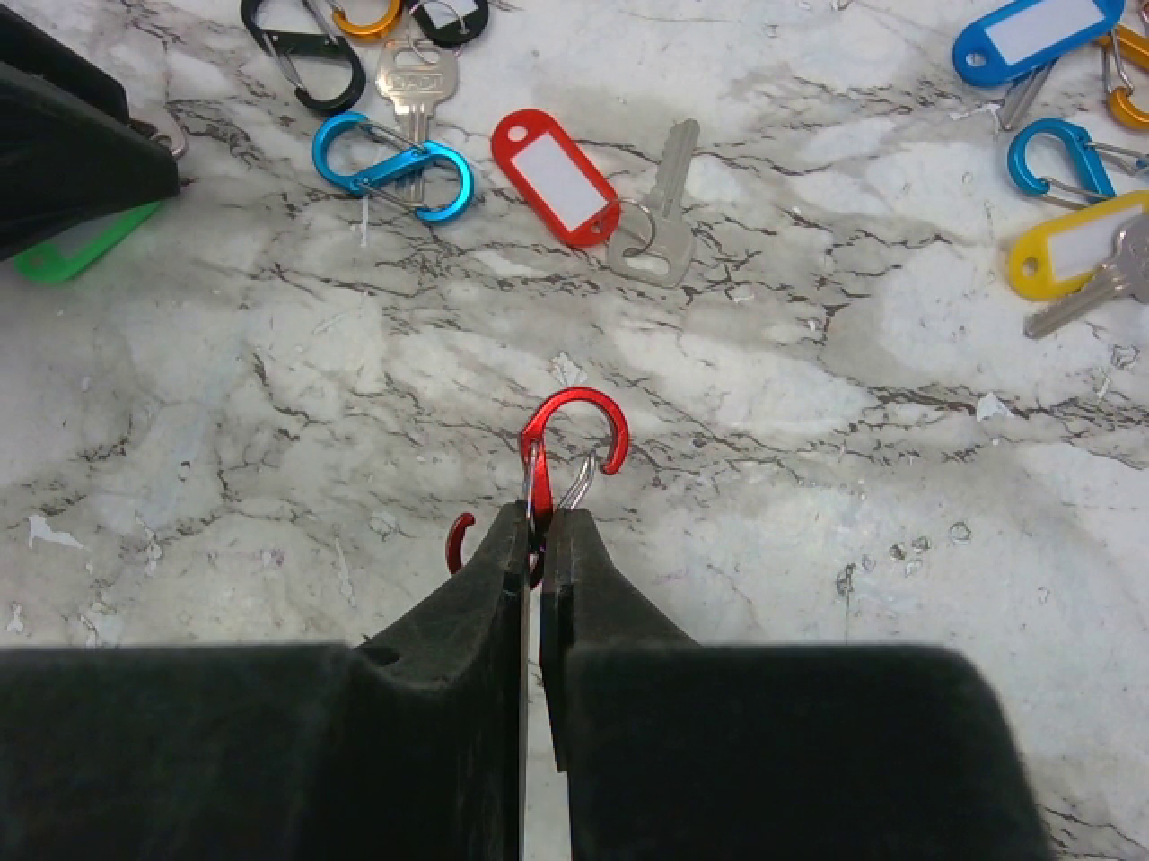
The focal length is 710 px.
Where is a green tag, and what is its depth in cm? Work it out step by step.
Pixel: (54, 260)
Opposite edges: (24, 274), (146, 220)
Size in the image = √((146 - 24)² + (274 - 220)²) = 133 px
True size ≈ 3.7 cm
Depth = focal length × true size / size in the image = 710 × 3.7 / 133 = 19.8 cm
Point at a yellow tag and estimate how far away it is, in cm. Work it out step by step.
Pixel: (1054, 255)
Opposite edges: (1069, 213), (1093, 273)
Size in the image = √((1093 - 1069)² + (273 - 213)²) = 65 px
True size ≈ 1.9 cm
Depth = focal length × true size / size in the image = 710 × 1.9 / 65 = 20.8 cm
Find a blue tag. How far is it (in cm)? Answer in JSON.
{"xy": [1027, 34], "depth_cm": 20.9}
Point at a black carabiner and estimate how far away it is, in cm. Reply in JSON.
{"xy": [320, 45], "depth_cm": 21.1}
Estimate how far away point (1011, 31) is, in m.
0.21
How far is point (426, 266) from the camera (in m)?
0.21
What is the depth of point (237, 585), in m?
0.20
